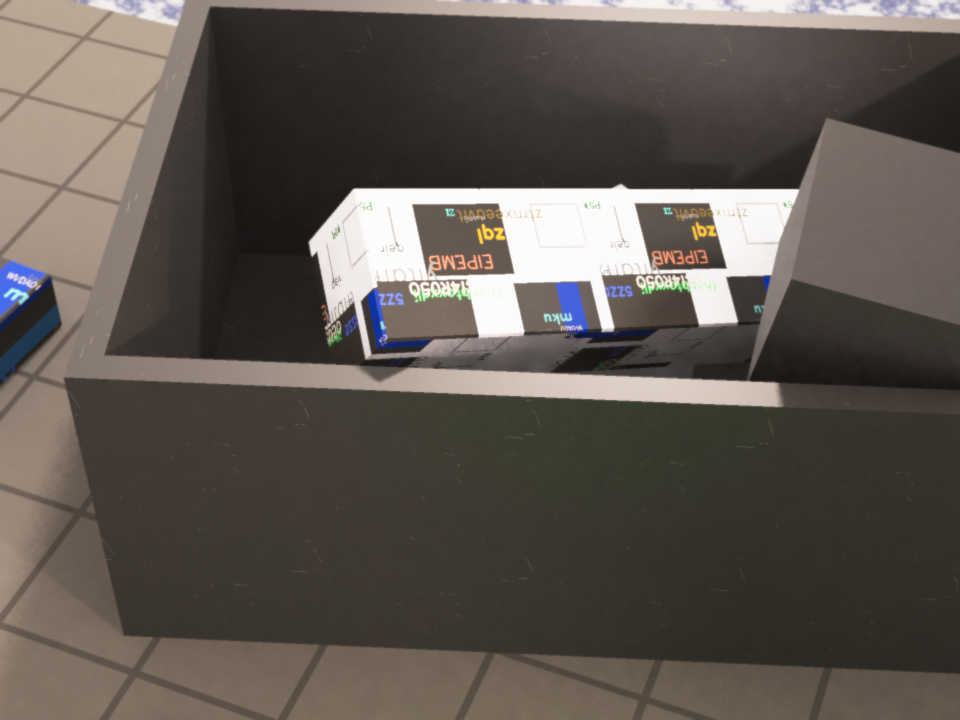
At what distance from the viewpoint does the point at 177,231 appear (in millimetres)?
554

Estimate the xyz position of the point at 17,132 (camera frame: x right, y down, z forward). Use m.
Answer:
(-0.207, -0.102, 0.737)

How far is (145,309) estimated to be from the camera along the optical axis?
511 millimetres

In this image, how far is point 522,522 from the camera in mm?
491

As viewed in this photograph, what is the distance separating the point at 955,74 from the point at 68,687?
0.38 meters

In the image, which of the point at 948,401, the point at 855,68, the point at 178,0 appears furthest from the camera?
the point at 178,0

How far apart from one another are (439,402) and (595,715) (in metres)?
0.13

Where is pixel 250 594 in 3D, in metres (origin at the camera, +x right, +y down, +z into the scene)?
(-0.073, 0.074, 0.522)

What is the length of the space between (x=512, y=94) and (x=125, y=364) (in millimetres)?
214

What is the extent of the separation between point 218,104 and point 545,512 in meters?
0.23

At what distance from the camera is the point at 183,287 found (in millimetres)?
567

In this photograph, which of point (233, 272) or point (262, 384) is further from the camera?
point (233, 272)

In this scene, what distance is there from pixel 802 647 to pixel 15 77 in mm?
459

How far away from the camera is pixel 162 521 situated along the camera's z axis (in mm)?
498

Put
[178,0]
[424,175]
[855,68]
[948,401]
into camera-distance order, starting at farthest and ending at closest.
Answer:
[178,0] > [424,175] > [855,68] > [948,401]

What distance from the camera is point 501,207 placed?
0.49 metres

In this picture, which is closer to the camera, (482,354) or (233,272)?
(482,354)

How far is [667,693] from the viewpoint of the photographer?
527 millimetres

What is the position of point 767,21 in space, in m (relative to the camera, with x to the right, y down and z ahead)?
(0.103, -0.122, 0.590)

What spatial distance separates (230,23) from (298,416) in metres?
0.20

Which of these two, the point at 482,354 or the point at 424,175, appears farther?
the point at 424,175

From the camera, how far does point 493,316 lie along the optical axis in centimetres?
47.6

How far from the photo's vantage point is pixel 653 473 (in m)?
0.47
